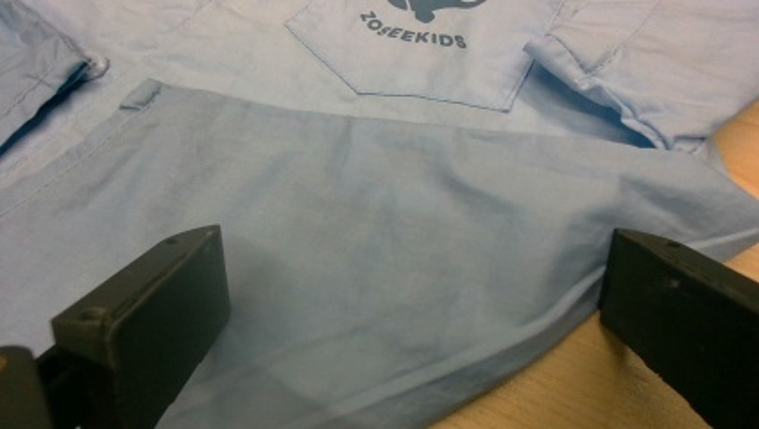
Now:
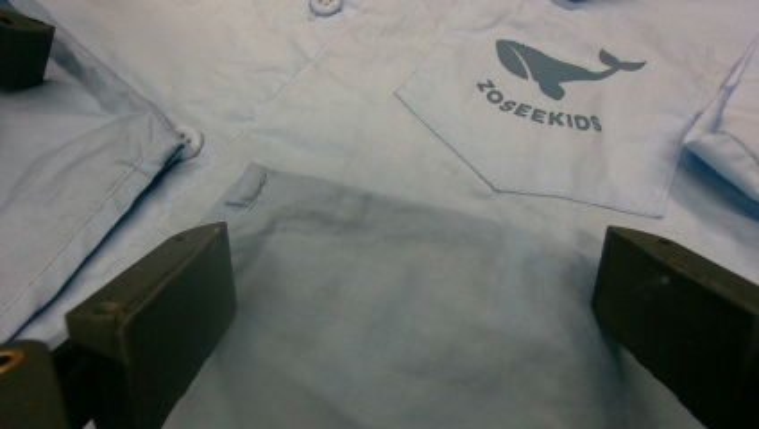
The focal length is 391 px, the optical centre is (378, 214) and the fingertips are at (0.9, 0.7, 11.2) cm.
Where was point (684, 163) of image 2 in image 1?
[534, 72]
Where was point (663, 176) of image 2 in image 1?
[513, 81]
